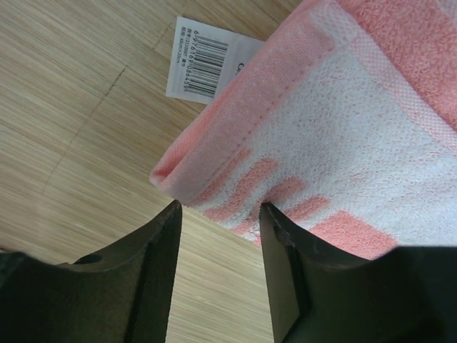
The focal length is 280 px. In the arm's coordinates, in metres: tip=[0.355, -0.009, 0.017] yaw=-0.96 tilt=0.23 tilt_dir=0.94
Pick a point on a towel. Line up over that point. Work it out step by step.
Towel: at (333, 128)
Spot straight below the gripper: (222, 207)
Gap right in the picture ≈ 0.044 m
Gap up in the picture ≈ 0.053 m
Picture right, in the arm's axes = (cos(yaw), sin(yaw)) = (cos(-0.96), sin(-0.96)) = (0.574, -0.819)
Picture up, in the arm's axes = (-sin(yaw), cos(yaw)) = (0.819, 0.574)
Move = gap right × picture right + gap up × picture up = 0.044 × (0.574, -0.819) + 0.053 × (0.819, 0.574) = (0.069, -0.006) m
New position = tip + move = (0.355, -0.009) + (0.069, -0.006) = (0.424, -0.015) m
Distance to move = √(0.069² + (-0.006)²) = 0.069 m
Lined up before moving (within 0.02 m)? 0.069 ≥ 0.02, so no
